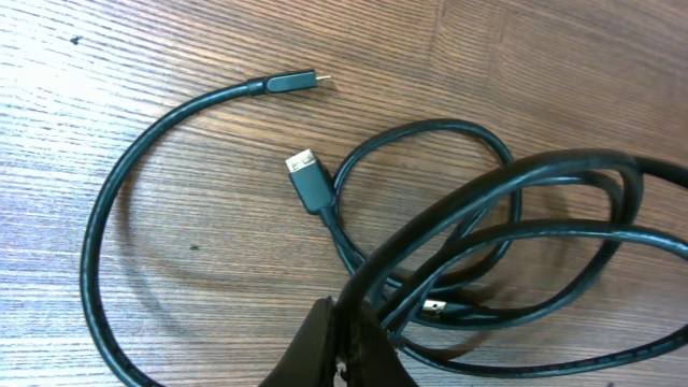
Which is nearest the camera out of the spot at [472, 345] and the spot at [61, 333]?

It looks like the spot at [61, 333] is nearer.

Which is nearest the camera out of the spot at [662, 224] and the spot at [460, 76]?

It looks like the spot at [460, 76] is nearer.

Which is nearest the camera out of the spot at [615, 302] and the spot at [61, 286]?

It looks like the spot at [61, 286] is nearer.

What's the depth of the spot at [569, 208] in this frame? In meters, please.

The camera is 0.206 m from the spot at [569, 208].

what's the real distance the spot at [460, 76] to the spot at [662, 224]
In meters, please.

About 0.178 m, straight-line.

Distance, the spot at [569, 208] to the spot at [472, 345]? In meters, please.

My estimate is 0.100 m.

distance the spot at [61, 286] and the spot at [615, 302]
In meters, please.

Around 0.303 m.

